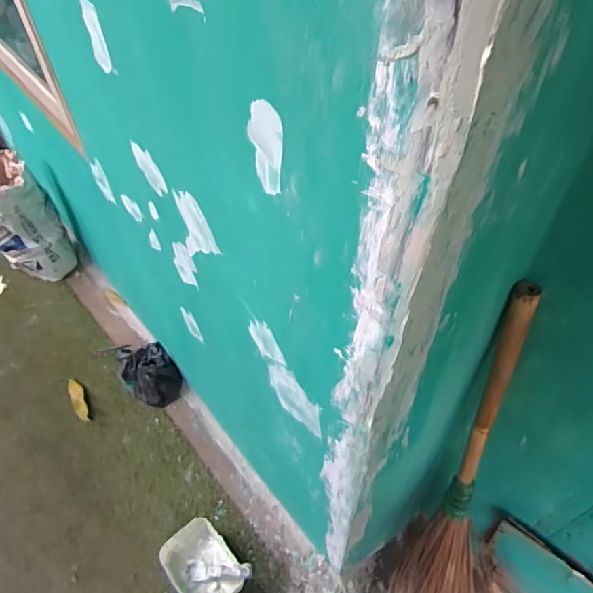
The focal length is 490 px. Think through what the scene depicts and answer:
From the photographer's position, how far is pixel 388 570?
1338 mm

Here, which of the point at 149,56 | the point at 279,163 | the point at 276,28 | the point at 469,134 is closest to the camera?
the point at 469,134

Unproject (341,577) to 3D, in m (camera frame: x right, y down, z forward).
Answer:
(0.116, 0.726, 1.272)

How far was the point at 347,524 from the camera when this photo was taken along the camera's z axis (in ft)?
3.108

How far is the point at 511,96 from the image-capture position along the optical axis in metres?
0.298

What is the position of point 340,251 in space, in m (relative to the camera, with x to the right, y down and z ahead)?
(0.041, -0.042, 0.454)

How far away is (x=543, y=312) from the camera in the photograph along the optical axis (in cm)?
65.2

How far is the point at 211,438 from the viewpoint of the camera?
156.2 centimetres

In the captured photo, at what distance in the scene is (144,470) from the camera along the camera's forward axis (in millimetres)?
1527

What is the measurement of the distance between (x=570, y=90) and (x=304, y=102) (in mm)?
203

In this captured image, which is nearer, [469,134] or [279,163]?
[469,134]

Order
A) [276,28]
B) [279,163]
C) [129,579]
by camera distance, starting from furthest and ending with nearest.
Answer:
1. [129,579]
2. [279,163]
3. [276,28]

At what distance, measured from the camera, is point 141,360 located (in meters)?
1.572

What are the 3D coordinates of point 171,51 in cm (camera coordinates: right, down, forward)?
(-13.8, -27.1, 54.4)

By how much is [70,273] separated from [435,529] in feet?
5.563

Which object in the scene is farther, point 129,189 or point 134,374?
point 134,374

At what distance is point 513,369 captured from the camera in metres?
0.730

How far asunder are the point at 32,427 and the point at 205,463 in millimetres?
588

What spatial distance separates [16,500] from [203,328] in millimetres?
925

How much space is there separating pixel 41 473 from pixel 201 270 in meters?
1.083

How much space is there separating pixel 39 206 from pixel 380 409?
168.6 centimetres

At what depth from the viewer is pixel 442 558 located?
3.288 feet

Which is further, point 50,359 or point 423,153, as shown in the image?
point 50,359
